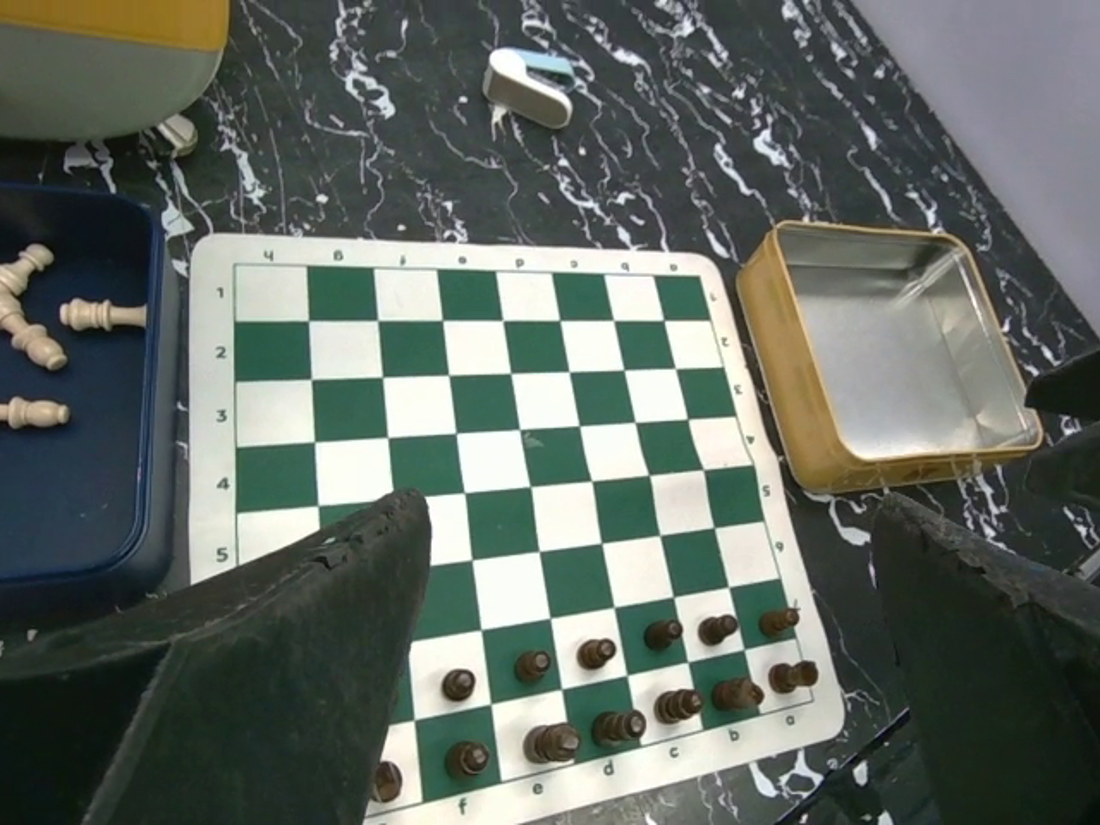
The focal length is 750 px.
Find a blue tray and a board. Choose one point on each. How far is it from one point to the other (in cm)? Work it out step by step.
Blue tray: at (59, 494), depth ≈ 33.7 cm
Board: at (514, 378), depth ≈ 44.9 cm
Gap in the image plane ≈ 19.7 cm
Depth gap = 44.9 - 33.7 = 11.2 cm
Straight-line distance = sqrt(gap in the image plane^2 + depth gap^2) = sqrt(19.7^2 + 11.2^2) = 22.7 cm
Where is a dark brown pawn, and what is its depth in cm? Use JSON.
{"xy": [717, 628], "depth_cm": 41.8}
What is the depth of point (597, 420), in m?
0.458
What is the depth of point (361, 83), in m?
0.498
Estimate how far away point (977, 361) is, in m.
0.577
